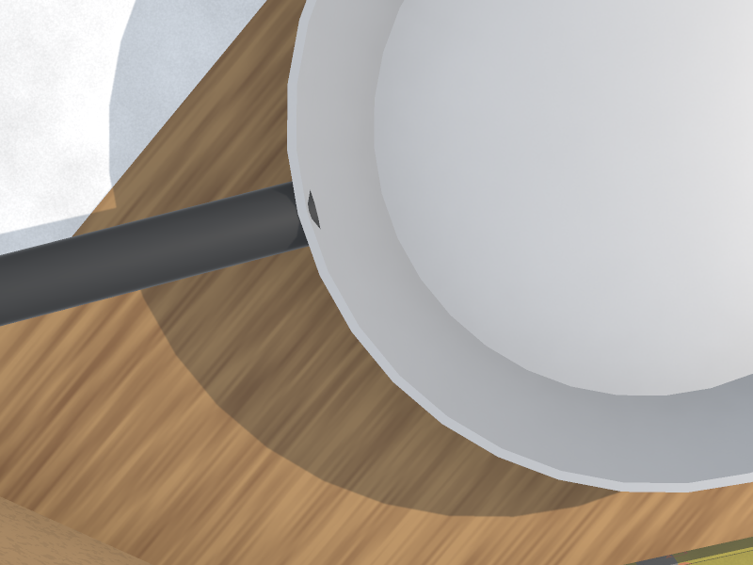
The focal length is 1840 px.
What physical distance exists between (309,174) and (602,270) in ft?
0.361

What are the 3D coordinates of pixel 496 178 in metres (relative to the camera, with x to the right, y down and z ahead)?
(0.041, -0.036, 0.631)

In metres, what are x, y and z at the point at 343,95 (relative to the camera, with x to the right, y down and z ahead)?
(-0.011, -0.062, 0.614)

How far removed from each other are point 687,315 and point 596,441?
5.8 centimetres

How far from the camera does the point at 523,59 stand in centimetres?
62.9

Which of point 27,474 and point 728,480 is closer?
point 728,480

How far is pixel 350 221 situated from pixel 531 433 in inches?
3.62

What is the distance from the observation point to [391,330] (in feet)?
1.984

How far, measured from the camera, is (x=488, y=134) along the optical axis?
0.631 m

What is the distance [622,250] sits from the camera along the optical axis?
631mm

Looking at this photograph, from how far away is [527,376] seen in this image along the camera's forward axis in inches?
24.85

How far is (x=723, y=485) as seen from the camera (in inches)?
23.35

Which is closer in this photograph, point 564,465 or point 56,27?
point 564,465

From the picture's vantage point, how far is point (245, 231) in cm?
59.0

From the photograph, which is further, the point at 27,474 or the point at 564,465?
the point at 27,474

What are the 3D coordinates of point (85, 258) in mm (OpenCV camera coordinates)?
(-92, -8, 582)

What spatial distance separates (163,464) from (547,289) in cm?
14.7

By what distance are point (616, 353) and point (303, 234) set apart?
0.120m

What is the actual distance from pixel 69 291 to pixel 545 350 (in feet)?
0.541

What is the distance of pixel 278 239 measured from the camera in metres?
0.594

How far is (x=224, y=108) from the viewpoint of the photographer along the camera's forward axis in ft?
2.088
